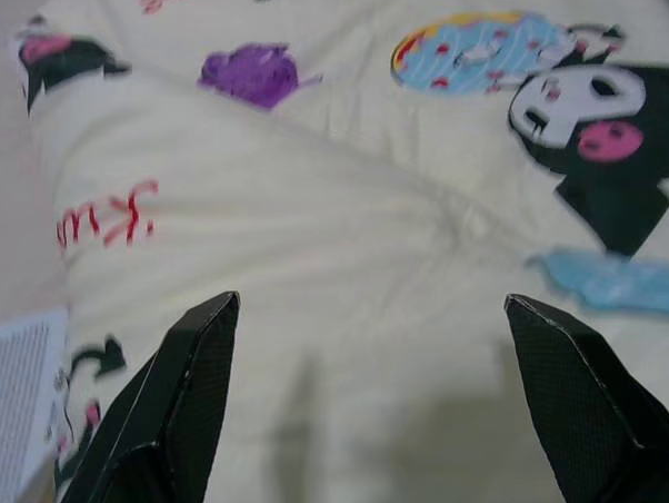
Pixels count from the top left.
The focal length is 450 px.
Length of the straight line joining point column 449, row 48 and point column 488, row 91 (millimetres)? 76 millimetres
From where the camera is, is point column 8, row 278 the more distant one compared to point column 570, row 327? yes
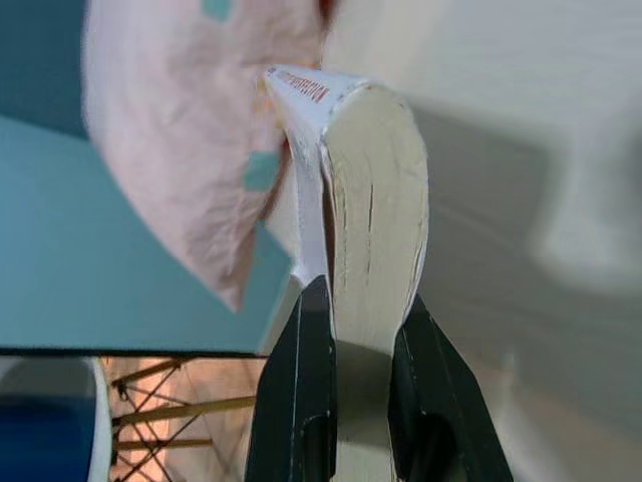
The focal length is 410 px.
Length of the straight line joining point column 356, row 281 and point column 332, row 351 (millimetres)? 13 millimetres
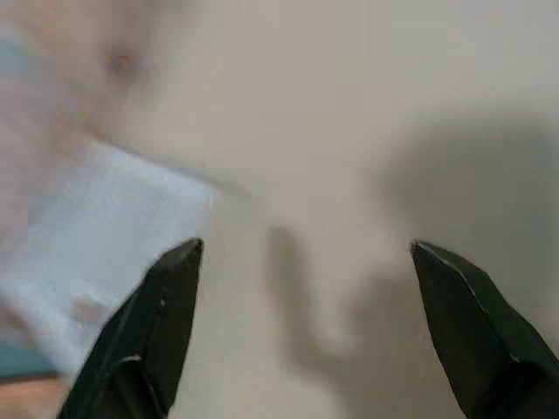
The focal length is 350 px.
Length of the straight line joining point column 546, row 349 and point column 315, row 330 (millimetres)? 95 millimetres
